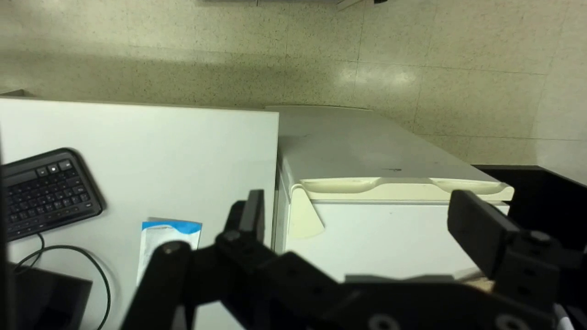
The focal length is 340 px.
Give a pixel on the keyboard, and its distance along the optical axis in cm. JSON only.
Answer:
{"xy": [53, 195], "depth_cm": 76.2}

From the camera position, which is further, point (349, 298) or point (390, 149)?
point (390, 149)

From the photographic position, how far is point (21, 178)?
74.3cm

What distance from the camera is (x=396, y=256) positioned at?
0.750 meters

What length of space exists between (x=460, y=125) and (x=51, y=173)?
63.35 inches

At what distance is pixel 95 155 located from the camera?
76.2 cm

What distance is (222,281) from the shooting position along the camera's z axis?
114mm

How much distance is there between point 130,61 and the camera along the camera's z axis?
1420mm

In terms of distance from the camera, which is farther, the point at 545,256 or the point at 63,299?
the point at 63,299

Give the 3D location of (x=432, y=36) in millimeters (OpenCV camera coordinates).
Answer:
(606, -571, 1480)

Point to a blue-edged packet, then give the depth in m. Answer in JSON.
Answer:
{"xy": [160, 233], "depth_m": 0.843}

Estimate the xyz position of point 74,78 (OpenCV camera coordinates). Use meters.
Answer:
(-0.932, -0.373, 1.424)

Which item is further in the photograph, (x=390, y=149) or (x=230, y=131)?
(x=390, y=149)

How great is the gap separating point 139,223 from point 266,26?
0.975 m

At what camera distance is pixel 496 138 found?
5.435ft

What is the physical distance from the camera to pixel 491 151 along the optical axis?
1.679 meters

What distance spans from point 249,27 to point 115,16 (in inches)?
21.18

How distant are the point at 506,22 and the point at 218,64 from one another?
127.6cm

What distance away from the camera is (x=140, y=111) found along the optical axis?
74.0cm
